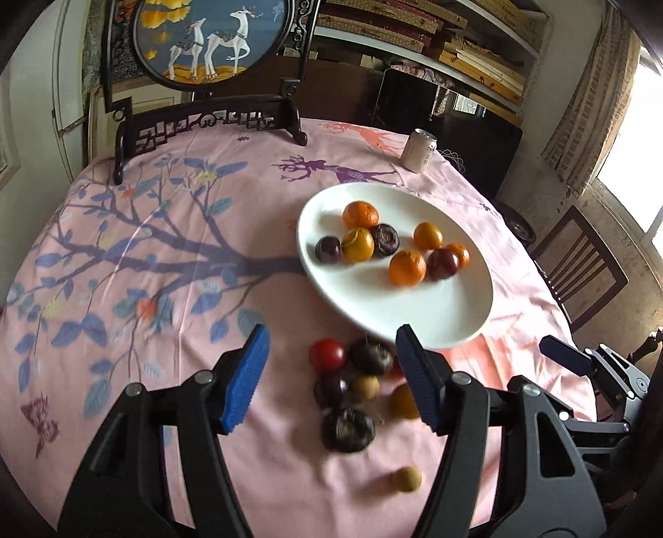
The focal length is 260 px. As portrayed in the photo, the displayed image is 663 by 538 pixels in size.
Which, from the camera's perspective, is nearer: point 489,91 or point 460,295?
point 460,295

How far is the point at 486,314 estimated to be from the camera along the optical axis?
24.7cm

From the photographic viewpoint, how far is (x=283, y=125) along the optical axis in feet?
1.662

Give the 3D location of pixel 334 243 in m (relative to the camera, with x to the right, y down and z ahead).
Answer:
(0.003, -0.020, 0.263)

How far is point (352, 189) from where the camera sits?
13.62 inches

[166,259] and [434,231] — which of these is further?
[434,231]

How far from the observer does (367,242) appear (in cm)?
26.8

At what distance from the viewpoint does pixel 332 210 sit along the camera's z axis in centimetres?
32.5

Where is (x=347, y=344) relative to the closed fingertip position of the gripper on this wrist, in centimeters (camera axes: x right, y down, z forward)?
(1.5, 4.1, 9.6)

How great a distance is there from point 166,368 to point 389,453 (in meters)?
0.200

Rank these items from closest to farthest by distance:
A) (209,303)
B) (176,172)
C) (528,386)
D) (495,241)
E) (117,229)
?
(528,386) → (209,303) → (117,229) → (176,172) → (495,241)

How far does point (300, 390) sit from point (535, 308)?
1.257 ft

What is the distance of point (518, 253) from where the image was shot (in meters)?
0.395

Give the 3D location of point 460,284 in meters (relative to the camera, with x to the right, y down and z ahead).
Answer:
(0.170, 0.029, 0.305)

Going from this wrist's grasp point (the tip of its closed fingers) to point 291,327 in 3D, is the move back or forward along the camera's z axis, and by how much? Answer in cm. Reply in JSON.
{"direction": "forward", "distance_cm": 9.6}

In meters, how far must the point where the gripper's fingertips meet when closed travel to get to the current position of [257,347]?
0.042

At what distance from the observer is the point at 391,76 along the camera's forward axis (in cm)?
90.4

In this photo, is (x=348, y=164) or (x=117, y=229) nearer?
(x=117, y=229)

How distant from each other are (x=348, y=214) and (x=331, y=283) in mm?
96

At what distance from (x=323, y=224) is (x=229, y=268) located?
0.406 feet

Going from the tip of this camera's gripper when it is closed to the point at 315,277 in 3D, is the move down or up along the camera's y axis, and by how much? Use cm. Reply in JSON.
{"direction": "up", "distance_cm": 2.2}

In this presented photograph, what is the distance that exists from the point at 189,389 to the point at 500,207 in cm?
166.6

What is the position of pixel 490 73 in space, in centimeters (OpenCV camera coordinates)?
(87.4, -104.4, 89.6)

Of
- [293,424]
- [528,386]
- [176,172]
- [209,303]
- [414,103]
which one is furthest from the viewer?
[414,103]

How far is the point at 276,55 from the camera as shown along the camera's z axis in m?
0.831

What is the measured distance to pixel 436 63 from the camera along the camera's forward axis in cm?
93.0

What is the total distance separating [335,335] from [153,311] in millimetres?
179
